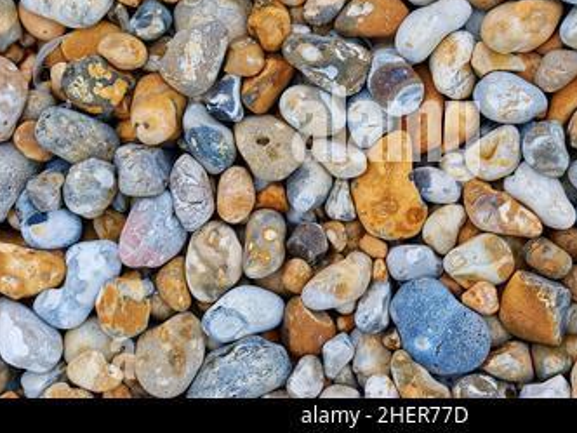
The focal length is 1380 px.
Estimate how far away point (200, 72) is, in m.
0.68
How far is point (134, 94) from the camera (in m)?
0.69
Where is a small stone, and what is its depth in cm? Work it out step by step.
Location: (390, 190)
Edge pixels: (386, 136), (391, 239)
Apparent size = sqrt((391 - 386)^2 + (239 - 136)^2) = 103 px
Physical size: about 5.1 cm
Depth = focal length * physical size / apparent size = 1380 * 5.1 / 103 = 68.3 cm
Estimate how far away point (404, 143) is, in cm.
68.8
